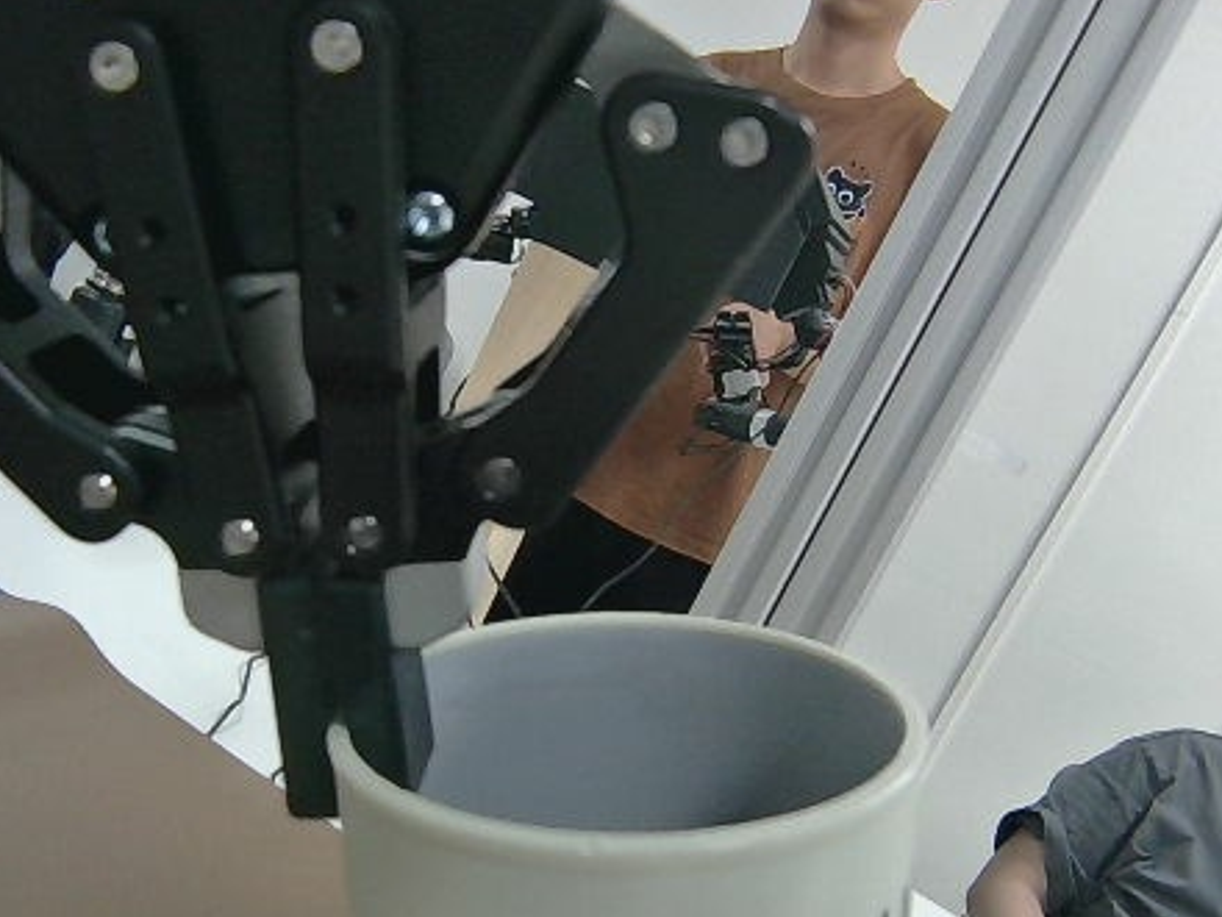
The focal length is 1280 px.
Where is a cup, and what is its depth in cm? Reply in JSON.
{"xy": [631, 904], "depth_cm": 13.1}
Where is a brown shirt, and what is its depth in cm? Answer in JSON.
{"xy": [667, 479], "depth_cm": 157.9}
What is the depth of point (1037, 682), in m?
2.294
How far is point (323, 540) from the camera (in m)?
0.160
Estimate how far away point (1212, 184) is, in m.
2.147
